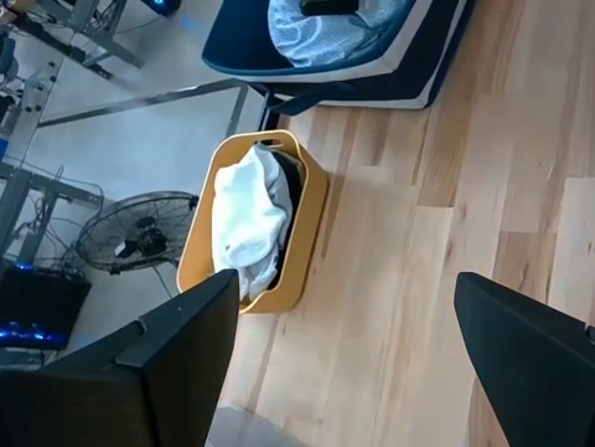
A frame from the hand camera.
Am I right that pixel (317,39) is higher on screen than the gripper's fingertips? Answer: Yes
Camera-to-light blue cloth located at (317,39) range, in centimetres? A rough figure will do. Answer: Approximately 38 cm
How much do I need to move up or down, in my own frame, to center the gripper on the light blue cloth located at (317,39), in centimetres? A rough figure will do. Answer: 9 cm up
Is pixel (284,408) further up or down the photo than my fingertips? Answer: Down
